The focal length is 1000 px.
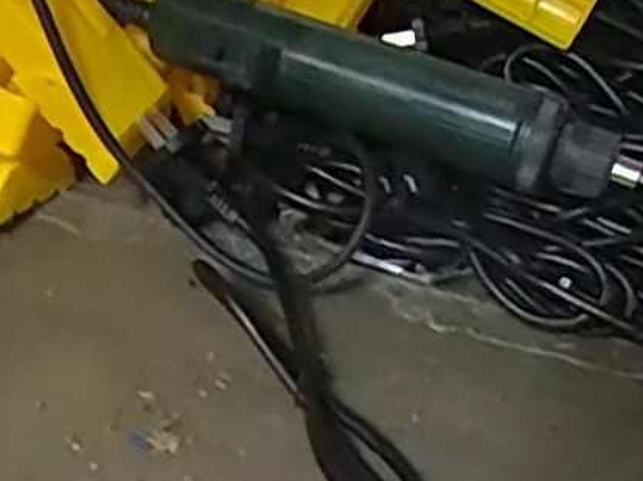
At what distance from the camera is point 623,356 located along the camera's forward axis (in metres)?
0.415

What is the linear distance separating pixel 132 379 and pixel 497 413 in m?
0.146

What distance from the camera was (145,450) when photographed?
0.374m

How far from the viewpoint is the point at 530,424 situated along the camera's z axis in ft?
1.269

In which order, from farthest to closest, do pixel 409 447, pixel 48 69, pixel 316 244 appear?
pixel 316 244
pixel 48 69
pixel 409 447

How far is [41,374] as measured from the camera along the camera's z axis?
403 mm

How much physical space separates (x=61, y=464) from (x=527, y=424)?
17.6cm

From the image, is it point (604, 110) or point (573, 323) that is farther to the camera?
point (604, 110)

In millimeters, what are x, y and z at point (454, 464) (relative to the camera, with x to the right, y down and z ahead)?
(50, 84, 370)

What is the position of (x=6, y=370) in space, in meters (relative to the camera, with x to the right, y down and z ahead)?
(-0.124, 0.051, 0.404)

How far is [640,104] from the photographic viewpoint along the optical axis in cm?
48.5

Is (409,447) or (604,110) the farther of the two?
(604,110)

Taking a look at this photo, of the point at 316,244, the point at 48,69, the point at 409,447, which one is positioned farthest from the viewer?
the point at 316,244

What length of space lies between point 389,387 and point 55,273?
0.517ft

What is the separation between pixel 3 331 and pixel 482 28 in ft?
0.868

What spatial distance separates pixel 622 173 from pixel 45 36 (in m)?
0.241

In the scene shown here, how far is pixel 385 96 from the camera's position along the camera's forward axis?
41.4cm

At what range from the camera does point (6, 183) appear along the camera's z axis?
0.453 meters

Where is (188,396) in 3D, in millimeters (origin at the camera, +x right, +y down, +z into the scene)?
(-52, 61, 395)

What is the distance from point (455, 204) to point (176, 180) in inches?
4.79

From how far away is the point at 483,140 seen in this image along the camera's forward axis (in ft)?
1.326

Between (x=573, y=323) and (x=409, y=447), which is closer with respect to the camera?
(x=409, y=447)

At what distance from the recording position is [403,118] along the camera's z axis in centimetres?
41.5
